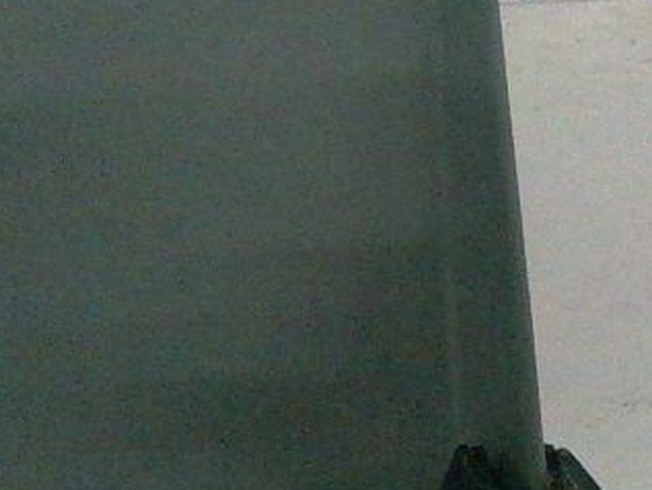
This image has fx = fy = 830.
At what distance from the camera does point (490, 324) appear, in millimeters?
roughly 102 millimeters
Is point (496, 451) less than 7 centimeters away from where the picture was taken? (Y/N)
N
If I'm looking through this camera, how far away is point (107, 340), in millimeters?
roughly 116 millimeters
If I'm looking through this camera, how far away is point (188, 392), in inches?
roughly 4.4 inches
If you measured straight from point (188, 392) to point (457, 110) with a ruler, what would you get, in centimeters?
roughly 5.9 centimeters
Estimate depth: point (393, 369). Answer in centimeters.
roughly 11.1 centimeters
